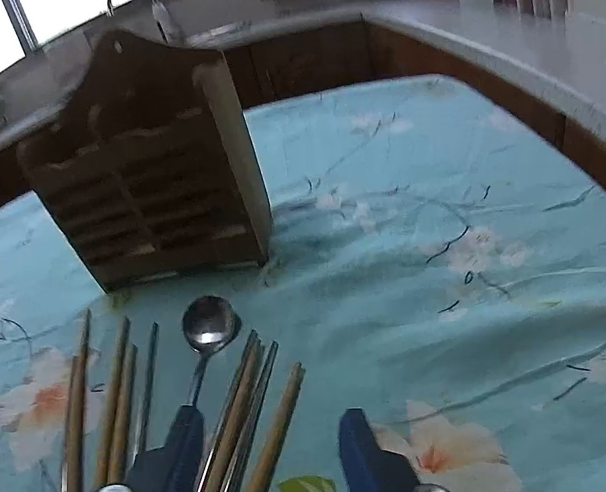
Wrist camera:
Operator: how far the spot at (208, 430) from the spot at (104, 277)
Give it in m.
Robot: 0.171 m or so.
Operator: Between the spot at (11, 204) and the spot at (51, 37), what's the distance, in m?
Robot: About 1.584 m, straight-line.
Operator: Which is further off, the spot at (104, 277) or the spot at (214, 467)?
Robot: The spot at (104, 277) is more distant.
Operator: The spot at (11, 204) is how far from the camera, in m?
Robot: About 0.591 m from the camera.
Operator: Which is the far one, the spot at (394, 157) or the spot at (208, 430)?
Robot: The spot at (394, 157).
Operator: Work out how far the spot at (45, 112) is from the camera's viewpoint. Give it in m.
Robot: Around 1.279 m.
